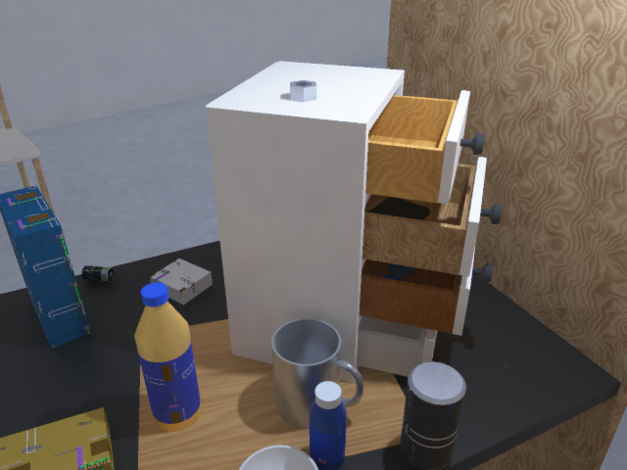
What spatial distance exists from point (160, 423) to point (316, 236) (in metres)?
0.322

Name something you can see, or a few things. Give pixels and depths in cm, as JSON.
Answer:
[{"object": "mug", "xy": [305, 378], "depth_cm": 66.2}, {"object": "box", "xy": [183, 280], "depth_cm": 94.8}, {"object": "battery", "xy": [97, 273], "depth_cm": 98.2}, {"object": "nut", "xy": [303, 90], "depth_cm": 63.7}]

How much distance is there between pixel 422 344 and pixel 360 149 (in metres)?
0.298

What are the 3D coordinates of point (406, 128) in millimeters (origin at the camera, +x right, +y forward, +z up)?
(136, 784, 156)

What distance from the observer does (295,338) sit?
29.05 inches

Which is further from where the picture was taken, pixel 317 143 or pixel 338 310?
pixel 338 310

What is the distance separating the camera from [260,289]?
74.3 centimetres

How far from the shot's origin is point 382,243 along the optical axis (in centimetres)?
67.1

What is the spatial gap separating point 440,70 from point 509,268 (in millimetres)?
377

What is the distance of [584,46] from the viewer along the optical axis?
27.81 inches

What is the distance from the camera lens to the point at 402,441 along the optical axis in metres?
0.666

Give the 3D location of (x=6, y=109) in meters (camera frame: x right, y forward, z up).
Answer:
(-1.417, 2.469, 0.581)

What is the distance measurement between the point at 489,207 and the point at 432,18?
1.161 ft

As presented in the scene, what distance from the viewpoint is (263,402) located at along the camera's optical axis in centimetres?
74.5

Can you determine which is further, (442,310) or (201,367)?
(201,367)

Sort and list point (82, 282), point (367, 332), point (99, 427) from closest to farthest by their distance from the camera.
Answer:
point (99, 427) → point (367, 332) → point (82, 282)

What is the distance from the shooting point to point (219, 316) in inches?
35.72

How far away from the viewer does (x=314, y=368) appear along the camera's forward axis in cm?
65.5
